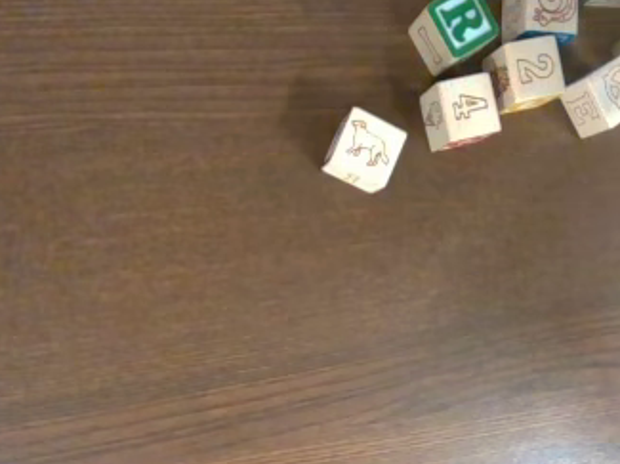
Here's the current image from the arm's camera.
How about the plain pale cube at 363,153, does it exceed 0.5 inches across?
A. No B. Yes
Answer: B.
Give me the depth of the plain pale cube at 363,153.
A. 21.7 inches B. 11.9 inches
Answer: B.
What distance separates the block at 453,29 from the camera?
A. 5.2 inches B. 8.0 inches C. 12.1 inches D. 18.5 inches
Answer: C.
